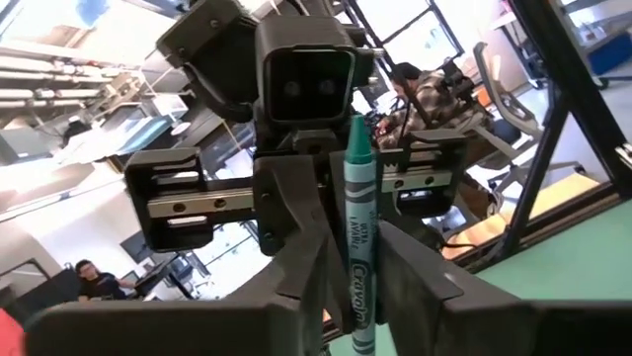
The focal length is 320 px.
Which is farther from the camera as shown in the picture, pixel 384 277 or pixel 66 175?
pixel 66 175

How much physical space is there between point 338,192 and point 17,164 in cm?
468.2

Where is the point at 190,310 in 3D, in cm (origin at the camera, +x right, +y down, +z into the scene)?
(-1.4, 1.4, 3.6)

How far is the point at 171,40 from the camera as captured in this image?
0.651ft

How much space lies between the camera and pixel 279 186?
155 mm

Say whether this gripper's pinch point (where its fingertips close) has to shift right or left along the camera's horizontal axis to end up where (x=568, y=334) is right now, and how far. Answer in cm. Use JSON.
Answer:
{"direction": "right", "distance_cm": 1.8}

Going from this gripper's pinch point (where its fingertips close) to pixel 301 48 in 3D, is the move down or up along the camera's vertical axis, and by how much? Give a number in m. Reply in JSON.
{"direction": "up", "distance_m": 0.084}

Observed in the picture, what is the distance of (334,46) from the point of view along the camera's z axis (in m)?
0.158

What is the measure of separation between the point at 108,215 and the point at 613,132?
16.373 feet

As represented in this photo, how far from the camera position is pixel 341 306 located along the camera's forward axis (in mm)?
125

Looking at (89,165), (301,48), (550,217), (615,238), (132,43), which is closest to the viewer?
(301,48)

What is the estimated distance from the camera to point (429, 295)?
62mm

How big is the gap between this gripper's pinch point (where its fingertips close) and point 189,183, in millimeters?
101

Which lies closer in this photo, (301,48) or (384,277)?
(384,277)

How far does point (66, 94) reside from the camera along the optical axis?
12.276 ft

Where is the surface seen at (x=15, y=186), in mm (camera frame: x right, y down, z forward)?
(-3452, 56, 3598)

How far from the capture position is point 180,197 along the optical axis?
169 mm

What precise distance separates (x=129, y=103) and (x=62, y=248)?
1.942 metres

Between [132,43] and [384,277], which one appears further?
[132,43]

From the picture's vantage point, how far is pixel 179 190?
16.9 centimetres

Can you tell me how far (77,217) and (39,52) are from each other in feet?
6.325

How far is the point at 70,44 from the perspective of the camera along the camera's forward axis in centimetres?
324.5

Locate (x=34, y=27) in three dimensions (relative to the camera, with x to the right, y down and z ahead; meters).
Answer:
(-2.473, -1.338, 2.753)

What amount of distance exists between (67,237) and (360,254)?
4848 millimetres

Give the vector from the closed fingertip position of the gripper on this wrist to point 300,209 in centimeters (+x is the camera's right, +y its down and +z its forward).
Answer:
(-1.9, -0.6, 4.0)

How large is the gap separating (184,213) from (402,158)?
126 millimetres

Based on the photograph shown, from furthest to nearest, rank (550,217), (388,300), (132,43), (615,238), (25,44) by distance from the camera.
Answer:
(132,43), (25,44), (550,217), (615,238), (388,300)
